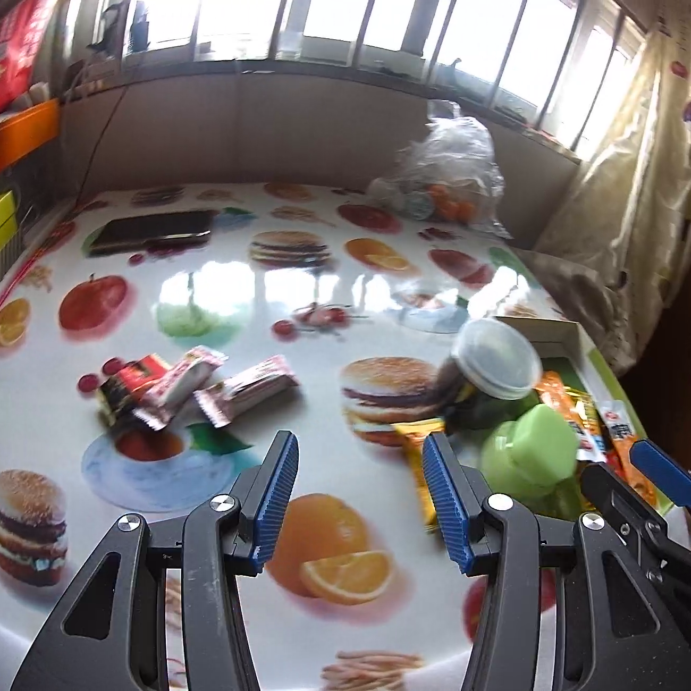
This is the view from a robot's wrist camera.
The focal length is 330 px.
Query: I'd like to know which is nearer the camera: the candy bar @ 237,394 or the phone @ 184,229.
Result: The candy bar.
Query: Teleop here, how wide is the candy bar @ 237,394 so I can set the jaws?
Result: Around 2.4 cm.
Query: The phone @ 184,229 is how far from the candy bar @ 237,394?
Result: Around 25.2 cm.
